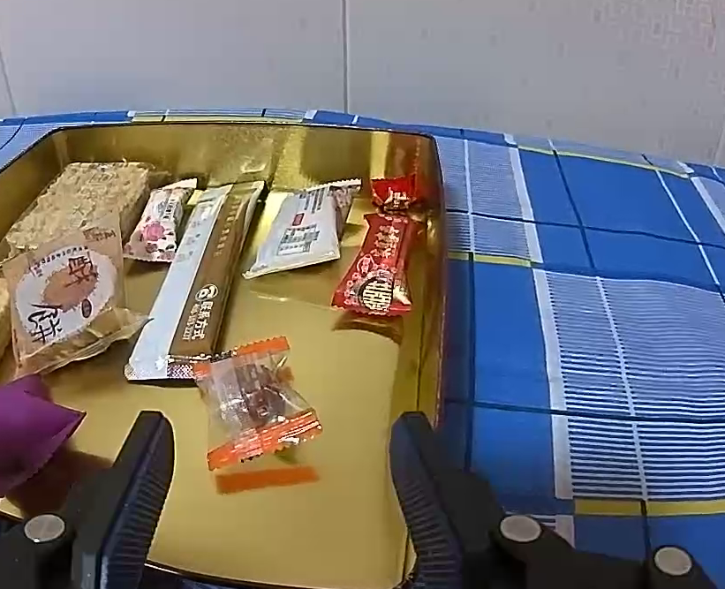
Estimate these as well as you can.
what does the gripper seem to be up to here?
picking up a wrapped snack

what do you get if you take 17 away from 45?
28

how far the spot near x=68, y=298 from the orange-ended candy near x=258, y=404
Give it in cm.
11.5 cm.

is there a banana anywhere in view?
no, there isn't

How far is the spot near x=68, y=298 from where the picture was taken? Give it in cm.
23.5 cm.

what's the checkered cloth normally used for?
it's normally used to cover and protect a table.

